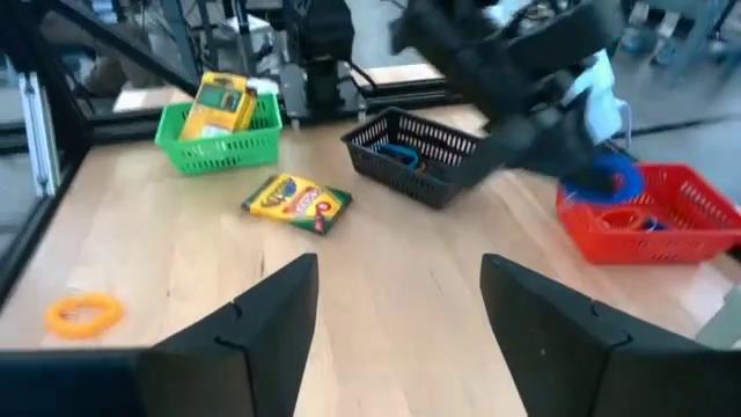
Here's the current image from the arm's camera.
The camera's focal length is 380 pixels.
**Question:** How far forward must the end effector still travel before its fingertips come level with the yellow crayon box at (292,200)? Measure in millimeters.
**Answer:** 320 mm

**Question:** left or right of the gripper, the black basket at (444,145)?
**Answer:** Right

**Question:** Figure out whether the yellow crayon box at (292,200) lies left or right of the hand.
**Answer:** Left

**Question:** Forward distance along the gripper's pointing direction, fingertips to the black basket? Measure in millimeters.
**Answer:** 401 mm

